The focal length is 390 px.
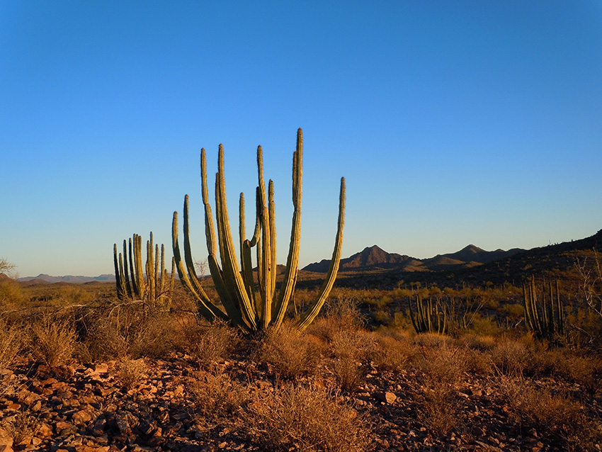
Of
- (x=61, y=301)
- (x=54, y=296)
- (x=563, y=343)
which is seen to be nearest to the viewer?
(x=61, y=301)

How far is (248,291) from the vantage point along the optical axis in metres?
8.48

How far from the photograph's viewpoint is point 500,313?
18.8 m

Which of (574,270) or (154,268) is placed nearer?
(154,268)

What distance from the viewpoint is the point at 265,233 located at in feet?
26.5

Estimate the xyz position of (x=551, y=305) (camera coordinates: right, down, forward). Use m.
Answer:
(8.39, 2.67, 13.23)

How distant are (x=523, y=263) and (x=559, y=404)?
2993 cm

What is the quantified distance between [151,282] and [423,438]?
11478 mm

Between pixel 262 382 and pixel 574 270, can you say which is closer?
pixel 262 382

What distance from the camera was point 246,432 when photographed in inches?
169

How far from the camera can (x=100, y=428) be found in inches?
159

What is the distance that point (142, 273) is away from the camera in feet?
46.0

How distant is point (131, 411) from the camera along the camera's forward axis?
4.50 m

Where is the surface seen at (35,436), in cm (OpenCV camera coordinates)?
(-248, 195, 367)

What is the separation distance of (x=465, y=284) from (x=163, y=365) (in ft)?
87.1

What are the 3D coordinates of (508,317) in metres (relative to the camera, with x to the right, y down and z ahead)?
(8.94, 3.92, 16.98)

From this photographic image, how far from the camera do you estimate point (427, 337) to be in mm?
11383

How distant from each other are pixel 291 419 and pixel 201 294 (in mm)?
6009

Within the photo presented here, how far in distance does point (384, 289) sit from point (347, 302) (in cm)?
1843

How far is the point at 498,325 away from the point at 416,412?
1295 centimetres

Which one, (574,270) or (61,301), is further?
(574,270)

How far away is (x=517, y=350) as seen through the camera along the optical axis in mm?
8938

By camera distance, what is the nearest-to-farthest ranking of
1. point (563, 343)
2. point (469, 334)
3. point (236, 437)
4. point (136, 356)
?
1. point (236, 437)
2. point (136, 356)
3. point (563, 343)
4. point (469, 334)
